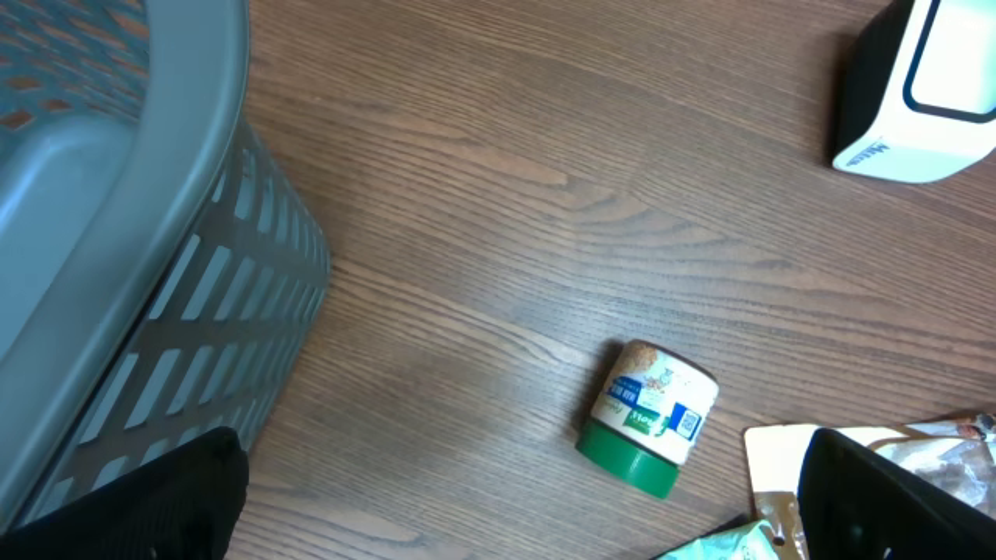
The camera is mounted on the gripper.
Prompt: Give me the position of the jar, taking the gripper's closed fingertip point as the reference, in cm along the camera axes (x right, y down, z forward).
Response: [8.7, 5.6, 21.1]

